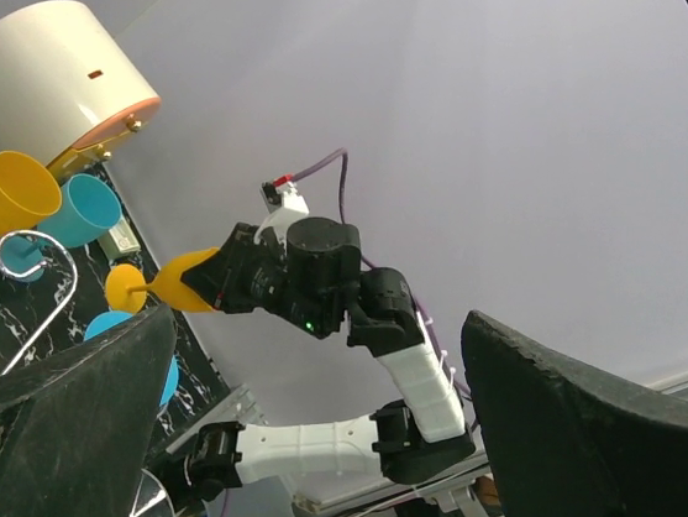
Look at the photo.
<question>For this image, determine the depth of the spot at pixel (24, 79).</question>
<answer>Roughly 0.577 meters</answer>
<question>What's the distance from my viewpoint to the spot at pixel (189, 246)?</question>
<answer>Roughly 0.963 meters</answer>
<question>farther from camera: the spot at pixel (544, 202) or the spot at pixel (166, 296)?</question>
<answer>The spot at pixel (544, 202)</answer>
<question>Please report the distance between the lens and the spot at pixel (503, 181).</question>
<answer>Roughly 0.781 meters</answer>
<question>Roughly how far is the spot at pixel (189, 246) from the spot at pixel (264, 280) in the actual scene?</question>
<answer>Roughly 0.514 meters</answer>
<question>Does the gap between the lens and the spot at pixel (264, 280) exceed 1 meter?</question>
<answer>No</answer>
